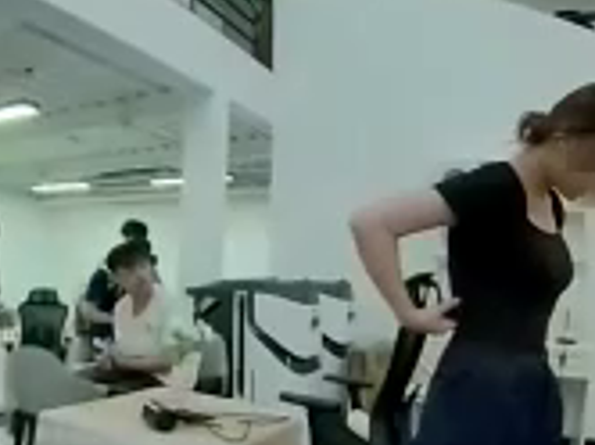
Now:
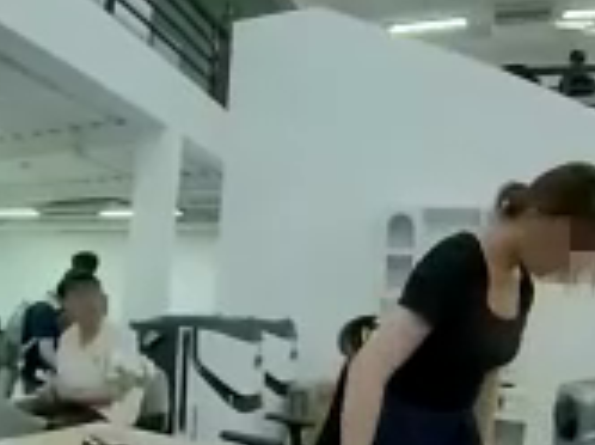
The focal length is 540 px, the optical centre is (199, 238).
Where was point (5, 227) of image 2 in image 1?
[59, 201]
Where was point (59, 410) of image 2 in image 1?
[119, 377]
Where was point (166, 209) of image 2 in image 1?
[217, 176]
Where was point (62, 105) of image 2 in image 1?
[107, 77]
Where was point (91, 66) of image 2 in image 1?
[133, 35]
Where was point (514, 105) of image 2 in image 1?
[560, 47]
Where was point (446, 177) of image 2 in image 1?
[500, 129]
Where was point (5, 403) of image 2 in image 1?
[65, 372]
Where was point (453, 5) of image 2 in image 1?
out of view
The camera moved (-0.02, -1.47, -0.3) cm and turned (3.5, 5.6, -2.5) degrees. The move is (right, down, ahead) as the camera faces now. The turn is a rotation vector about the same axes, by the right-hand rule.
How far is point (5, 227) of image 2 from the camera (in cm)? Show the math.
Same point in image 1: (59, 201)
Lens distortion: small
With the camera's turn undone = (59, 201) rotated by (-3.5, -5.6, 2.5) degrees = (3, 226)
Shift in x = 3 - 5 = -2 px, too small to triangulate
Estimated depth ~ 932.5 cm
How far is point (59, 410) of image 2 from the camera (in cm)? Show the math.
Same point in image 1: (119, 377)
Lens distortion: too large to triangulate
Estimated depth ~ 248.2 cm
